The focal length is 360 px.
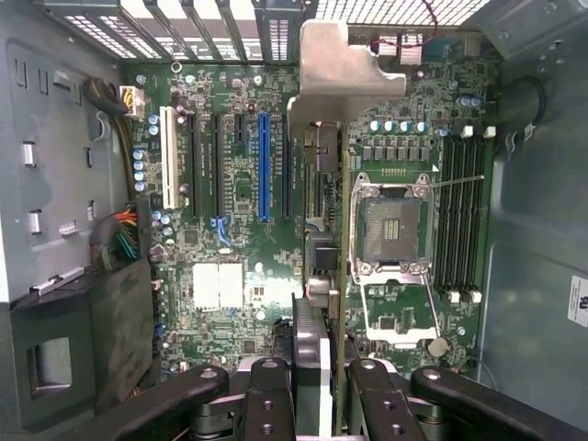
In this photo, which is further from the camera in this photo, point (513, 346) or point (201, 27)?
point (513, 346)

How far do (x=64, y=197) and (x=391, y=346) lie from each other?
0.300 metres

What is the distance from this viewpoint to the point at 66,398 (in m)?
0.210

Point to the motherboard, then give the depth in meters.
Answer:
[230, 184], 0.322 meters

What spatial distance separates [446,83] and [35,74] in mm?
305

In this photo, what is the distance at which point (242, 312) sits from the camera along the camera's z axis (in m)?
0.338

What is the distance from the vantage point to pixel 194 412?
0.091 meters

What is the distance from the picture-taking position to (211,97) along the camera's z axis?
0.312 metres

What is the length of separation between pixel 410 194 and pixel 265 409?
0.277 metres

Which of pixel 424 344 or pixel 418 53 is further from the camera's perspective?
pixel 424 344

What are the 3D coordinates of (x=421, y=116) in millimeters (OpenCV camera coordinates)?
(113, -96, 318)

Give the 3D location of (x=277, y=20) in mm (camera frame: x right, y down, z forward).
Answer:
(-10, -123, 217)

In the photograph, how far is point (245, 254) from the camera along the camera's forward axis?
1.084 feet

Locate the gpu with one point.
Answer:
(338, 87)

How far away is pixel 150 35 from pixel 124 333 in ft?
0.692

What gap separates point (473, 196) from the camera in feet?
1.075

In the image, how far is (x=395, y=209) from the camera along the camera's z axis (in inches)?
12.88

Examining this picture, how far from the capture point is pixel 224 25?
0.752 ft

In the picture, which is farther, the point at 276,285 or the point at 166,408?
the point at 276,285
